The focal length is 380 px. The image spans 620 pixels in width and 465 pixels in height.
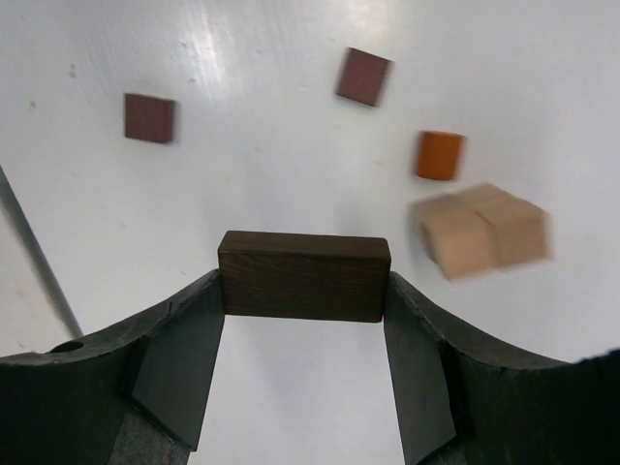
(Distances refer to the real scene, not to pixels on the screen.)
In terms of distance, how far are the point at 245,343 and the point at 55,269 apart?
0.172 m

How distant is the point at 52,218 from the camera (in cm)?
30.2

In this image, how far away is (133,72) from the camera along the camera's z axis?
0.865ft

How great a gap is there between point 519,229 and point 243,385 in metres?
0.271

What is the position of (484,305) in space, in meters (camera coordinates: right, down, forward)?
(0.140, 0.063, 0.317)

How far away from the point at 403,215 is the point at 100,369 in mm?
253

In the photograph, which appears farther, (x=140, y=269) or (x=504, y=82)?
(x=140, y=269)

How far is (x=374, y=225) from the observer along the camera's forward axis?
11.66 inches

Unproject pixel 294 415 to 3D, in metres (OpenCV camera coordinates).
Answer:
(-0.022, 0.176, 0.362)

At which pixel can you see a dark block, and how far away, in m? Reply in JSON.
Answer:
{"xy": [303, 276], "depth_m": 0.135}

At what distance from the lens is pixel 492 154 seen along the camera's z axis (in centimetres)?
27.5

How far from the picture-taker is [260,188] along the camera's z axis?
11.38 inches

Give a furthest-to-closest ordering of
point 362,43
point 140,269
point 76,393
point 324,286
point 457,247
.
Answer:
point 140,269 → point 362,43 → point 457,247 → point 324,286 → point 76,393

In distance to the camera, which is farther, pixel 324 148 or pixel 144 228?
pixel 144 228

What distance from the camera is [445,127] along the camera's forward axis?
0.886ft

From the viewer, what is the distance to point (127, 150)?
28.2cm

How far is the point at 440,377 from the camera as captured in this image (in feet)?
0.243

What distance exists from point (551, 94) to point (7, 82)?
0.384 m
